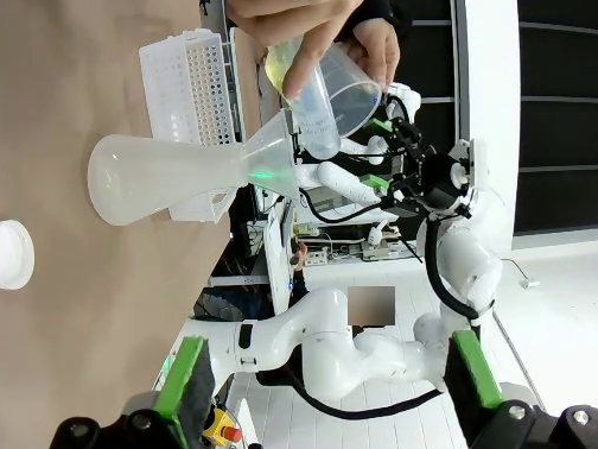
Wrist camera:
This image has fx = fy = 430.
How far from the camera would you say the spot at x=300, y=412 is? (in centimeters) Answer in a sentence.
The spot at x=300, y=412 has a depth from the camera of 304.2 centimeters.
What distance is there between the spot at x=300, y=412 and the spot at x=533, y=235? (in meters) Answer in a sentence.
The Euclidean distance from the spot at x=300, y=412 to the spot at x=533, y=235 measures 3.568 meters.
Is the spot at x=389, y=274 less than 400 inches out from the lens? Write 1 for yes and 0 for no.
1
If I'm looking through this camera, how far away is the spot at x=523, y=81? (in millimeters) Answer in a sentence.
Relative to the camera, the spot at x=523, y=81 sits at a depth of 3987 millimeters.
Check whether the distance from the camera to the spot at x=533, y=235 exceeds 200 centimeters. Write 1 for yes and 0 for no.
1
